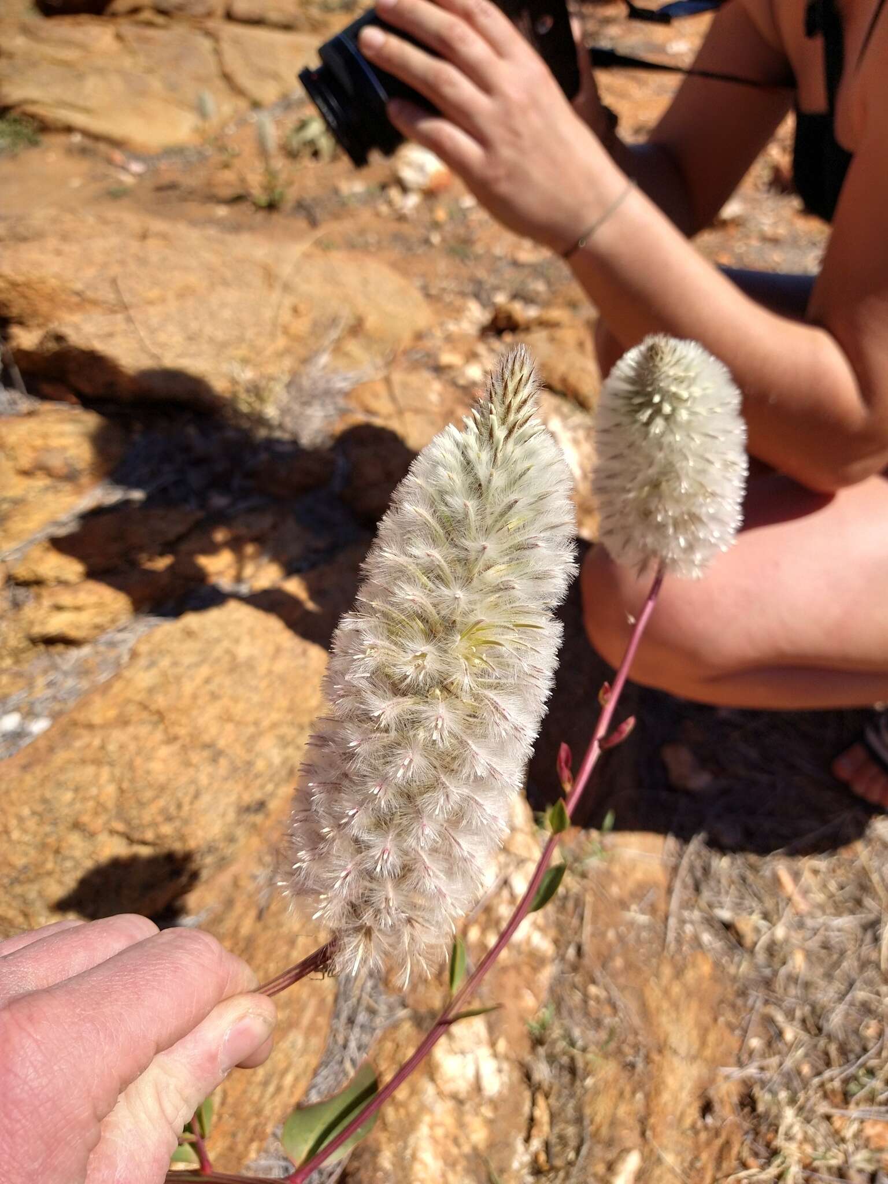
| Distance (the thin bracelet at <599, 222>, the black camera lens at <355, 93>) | 17 centimeters |
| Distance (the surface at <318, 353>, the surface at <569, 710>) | 37 centimeters |
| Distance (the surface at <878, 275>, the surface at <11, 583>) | 54 centimeters |
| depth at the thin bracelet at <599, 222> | 50 centimeters |
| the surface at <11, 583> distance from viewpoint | 58 centimeters |
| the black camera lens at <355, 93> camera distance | 54 centimeters |
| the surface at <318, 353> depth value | 78 centimeters |
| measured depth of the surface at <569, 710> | 66 centimeters |
